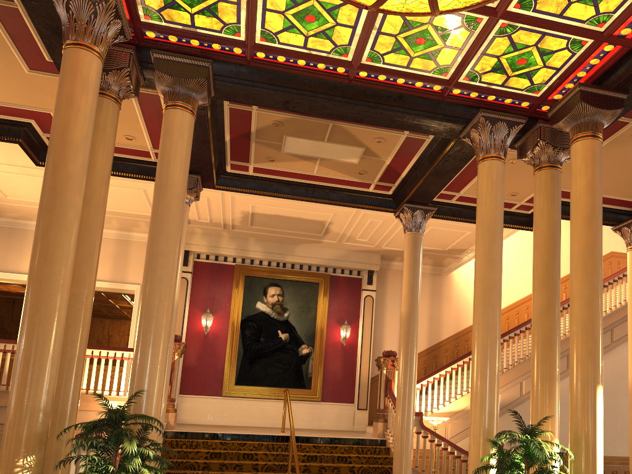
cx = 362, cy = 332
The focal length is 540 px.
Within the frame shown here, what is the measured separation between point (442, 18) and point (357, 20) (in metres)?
0.91

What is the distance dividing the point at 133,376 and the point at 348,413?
29.5 ft

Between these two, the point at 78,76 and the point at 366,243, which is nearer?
the point at 78,76

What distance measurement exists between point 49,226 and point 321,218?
7742 millimetres

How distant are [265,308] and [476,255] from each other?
8.27m

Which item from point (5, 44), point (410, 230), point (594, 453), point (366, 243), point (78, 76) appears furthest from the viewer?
point (366, 243)

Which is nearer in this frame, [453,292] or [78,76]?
[78,76]

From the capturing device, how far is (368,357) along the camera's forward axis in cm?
1448

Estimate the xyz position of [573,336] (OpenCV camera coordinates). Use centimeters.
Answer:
(244, 4, 608)

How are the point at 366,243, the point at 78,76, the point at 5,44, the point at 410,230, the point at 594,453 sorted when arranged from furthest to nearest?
the point at 366,243 > the point at 410,230 > the point at 5,44 > the point at 594,453 > the point at 78,76

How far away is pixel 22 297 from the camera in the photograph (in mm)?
15177

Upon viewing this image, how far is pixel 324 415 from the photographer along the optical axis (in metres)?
14.1

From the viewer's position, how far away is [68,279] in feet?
16.3

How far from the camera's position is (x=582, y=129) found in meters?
6.35

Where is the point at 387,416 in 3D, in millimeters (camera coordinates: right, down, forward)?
(617, 1688, 10742)

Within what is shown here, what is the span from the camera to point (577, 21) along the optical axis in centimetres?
564

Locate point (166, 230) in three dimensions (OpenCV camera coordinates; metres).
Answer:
(-2.12, -1.12, 5.90)

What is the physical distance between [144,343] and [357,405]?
903 cm

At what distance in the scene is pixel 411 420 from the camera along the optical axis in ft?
31.3

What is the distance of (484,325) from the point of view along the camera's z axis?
261 inches

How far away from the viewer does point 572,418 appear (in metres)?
5.95

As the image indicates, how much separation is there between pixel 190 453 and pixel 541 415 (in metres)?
5.78

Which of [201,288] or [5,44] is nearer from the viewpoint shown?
[5,44]
